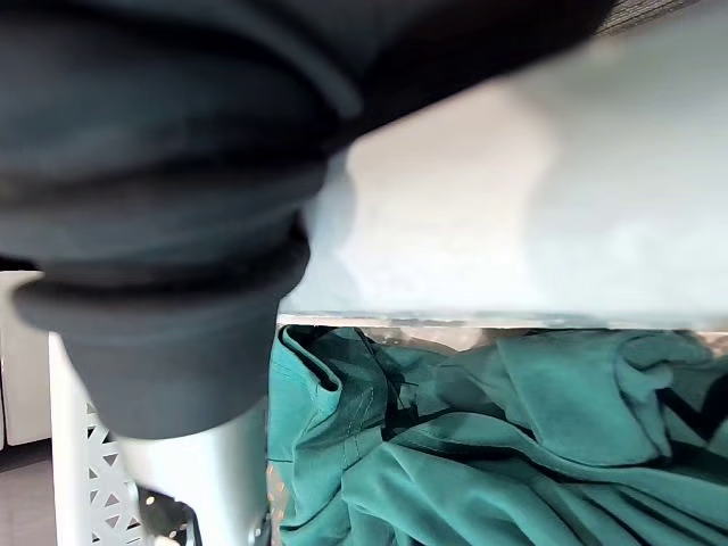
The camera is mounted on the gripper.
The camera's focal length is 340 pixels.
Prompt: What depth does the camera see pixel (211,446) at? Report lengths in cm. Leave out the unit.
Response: 6.2

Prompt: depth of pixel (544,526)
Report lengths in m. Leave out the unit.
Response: 0.096

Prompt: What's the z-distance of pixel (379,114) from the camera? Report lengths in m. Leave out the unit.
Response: 0.054

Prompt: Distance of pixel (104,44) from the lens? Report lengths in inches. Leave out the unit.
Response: 1.2

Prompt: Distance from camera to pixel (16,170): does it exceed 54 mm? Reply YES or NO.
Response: NO

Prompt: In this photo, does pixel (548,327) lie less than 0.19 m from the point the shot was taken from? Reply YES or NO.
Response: YES

